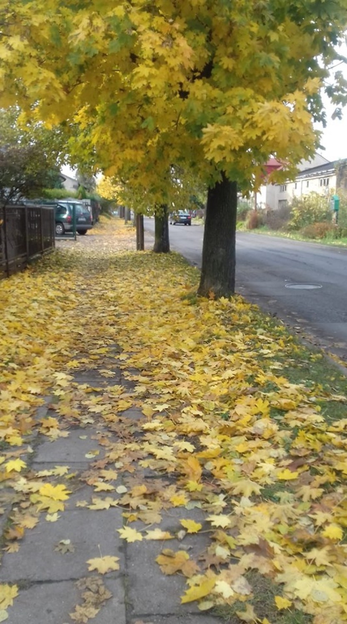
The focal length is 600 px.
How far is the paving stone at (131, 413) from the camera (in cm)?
479.7
